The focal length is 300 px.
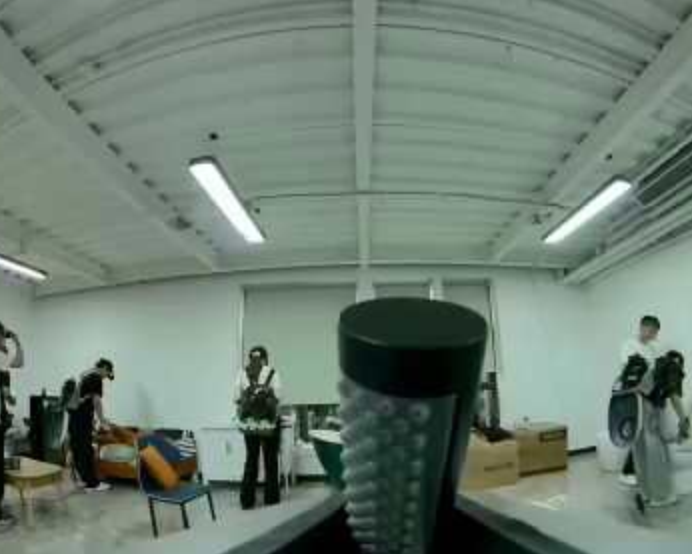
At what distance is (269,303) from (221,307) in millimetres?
602

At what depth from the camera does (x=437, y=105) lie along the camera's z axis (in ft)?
5.834

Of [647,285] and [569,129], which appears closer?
[569,129]

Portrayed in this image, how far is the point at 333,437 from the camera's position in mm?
2712

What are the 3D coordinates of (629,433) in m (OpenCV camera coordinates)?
(1.957, 0.986, 1.356)

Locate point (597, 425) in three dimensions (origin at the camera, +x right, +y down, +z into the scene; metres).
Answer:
(3.384, 1.856, 2.896)

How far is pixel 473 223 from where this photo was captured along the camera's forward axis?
310.5 centimetres

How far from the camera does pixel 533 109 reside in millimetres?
1676

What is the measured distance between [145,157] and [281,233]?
1.540 metres

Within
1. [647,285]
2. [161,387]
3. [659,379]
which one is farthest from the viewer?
[161,387]

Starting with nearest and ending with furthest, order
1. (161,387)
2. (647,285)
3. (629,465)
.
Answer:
(629,465) < (647,285) < (161,387)

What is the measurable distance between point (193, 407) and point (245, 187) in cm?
257.9

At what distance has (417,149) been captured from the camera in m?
2.162

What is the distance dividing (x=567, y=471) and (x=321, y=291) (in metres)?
3.629

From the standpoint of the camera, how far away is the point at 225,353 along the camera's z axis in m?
3.525

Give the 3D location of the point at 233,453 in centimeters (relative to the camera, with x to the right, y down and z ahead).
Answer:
(-122.5, 173.9, 271.7)

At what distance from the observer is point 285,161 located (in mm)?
2306

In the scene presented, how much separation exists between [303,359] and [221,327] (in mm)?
1092

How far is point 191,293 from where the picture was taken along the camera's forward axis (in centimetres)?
379.5

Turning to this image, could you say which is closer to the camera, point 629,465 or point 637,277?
point 629,465

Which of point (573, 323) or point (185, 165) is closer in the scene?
point (185, 165)

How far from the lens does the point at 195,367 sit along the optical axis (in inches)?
136.48

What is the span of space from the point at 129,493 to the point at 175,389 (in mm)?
1317
